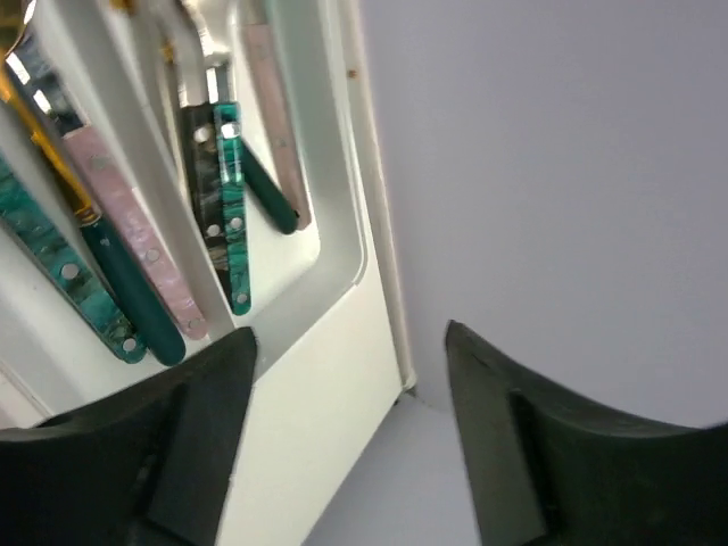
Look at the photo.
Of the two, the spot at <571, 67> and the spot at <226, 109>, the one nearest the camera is the spot at <226, 109>.
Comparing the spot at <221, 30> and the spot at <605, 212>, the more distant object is the spot at <605, 212>.
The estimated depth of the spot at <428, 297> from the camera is 42.6 cm.
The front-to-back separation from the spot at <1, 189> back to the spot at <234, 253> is 8.6 cm.
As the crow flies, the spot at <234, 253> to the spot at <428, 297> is 23.5 cm.
